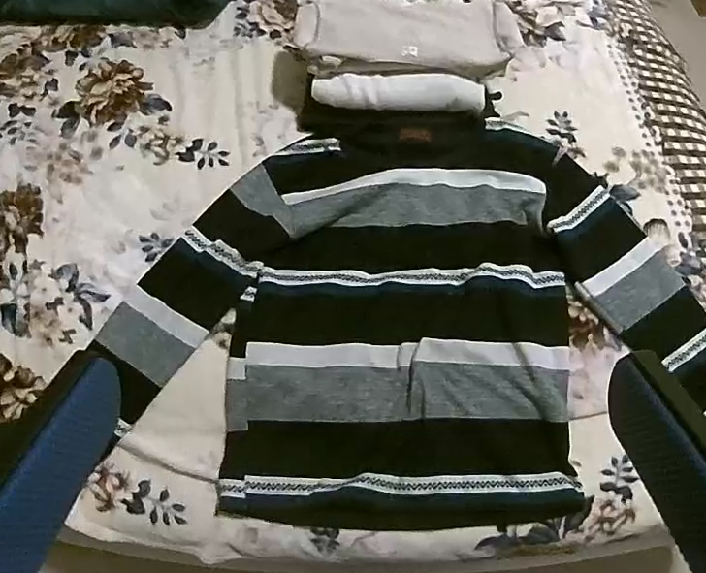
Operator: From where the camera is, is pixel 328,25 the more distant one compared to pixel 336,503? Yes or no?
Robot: Yes.
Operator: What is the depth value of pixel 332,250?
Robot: 795 millimeters.
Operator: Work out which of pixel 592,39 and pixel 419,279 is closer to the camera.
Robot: Pixel 419,279.
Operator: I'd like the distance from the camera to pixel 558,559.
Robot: 725 millimeters.
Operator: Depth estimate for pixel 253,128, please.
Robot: 892 millimeters.
